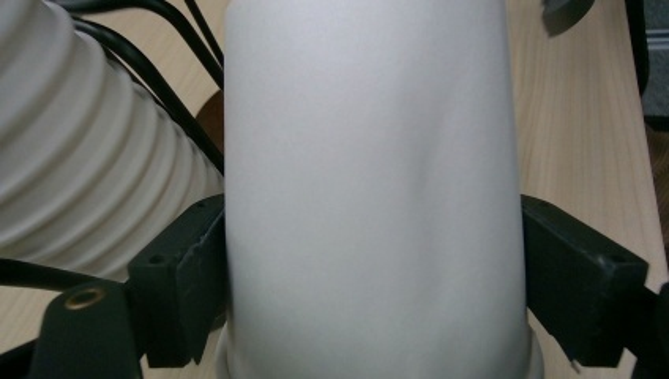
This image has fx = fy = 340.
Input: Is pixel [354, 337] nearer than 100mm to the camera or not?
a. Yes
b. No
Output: a.
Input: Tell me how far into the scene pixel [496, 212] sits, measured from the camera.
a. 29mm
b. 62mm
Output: b.
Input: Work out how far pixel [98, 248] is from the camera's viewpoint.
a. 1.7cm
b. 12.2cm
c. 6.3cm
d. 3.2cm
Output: b.
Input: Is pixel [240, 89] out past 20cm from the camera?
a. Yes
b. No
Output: b.
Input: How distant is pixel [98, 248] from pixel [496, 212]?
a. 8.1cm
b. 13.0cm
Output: b.
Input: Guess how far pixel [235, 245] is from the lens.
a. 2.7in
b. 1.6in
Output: a.
